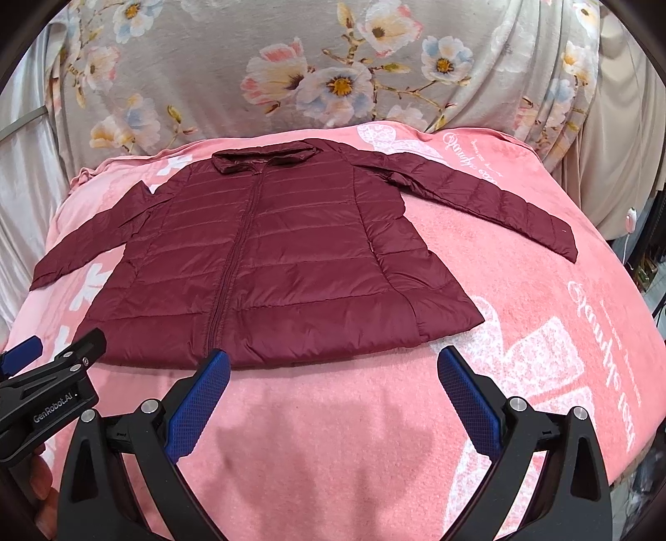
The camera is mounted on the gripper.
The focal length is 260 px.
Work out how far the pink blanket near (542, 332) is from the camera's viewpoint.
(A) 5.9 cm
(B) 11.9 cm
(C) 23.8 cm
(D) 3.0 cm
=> C
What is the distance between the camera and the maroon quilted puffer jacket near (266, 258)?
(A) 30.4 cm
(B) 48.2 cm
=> A
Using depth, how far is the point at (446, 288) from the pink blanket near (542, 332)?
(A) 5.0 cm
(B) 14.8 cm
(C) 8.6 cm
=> B
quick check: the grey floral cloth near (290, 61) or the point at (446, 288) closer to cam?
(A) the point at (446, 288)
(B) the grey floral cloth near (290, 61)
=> A
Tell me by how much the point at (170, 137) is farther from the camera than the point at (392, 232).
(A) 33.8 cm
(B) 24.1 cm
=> B
